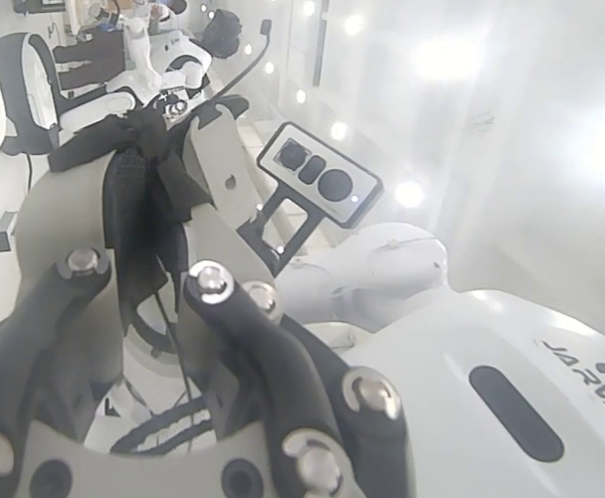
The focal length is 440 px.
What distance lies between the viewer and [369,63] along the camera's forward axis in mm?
5337

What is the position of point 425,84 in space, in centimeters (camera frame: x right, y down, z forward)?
(117.1, -171.3, 491.7)

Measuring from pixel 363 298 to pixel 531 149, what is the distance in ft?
14.198

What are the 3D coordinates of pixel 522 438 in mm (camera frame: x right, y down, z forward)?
(133, 120, 391)

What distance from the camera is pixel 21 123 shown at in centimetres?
196.9

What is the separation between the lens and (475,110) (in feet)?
15.282

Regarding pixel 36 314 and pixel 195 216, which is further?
pixel 195 216

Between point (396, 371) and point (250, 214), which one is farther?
point (396, 371)

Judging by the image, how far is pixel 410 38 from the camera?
4903 millimetres

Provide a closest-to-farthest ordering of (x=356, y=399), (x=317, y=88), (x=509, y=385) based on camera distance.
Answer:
(x=356, y=399) → (x=509, y=385) → (x=317, y=88)

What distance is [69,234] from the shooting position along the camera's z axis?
10.7 cm

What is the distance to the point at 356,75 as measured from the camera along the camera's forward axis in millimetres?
5526

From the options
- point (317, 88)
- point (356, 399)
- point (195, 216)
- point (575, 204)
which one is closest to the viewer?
point (356, 399)

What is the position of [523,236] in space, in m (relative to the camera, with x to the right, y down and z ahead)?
(1.752, -0.195, 4.657)

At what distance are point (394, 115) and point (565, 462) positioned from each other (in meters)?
5.209

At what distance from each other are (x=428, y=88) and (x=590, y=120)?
133.0cm

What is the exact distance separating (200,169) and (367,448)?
100 mm

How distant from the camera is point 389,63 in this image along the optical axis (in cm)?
515.5

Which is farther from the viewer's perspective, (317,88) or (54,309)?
(317,88)

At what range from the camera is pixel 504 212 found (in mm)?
4711

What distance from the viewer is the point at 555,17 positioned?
402.1cm

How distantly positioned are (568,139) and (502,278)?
52.45 inches

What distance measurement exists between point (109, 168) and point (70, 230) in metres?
0.021
